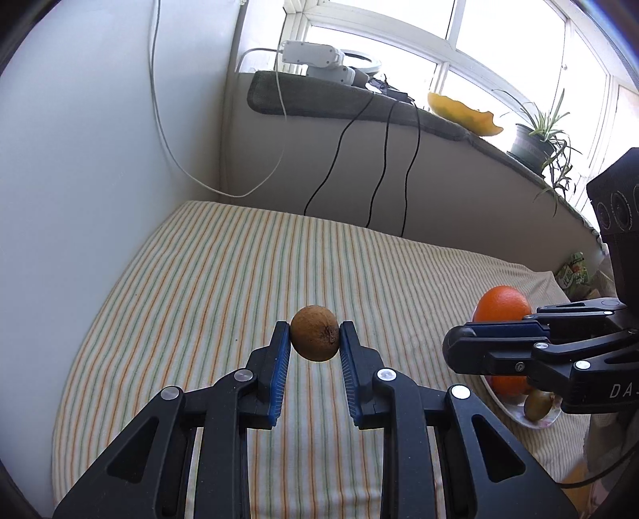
Horizontally in the image, the kiwi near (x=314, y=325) is, relative to the yellow dish near (x=475, y=121), to the left.
the depth move for the kiwi to reach the yellow dish near (x=475, y=121), relative to the camera, is farther
In this shot, the vertical image direction of the yellow dish near (x=475, y=121) with respect to the kiwi is up.
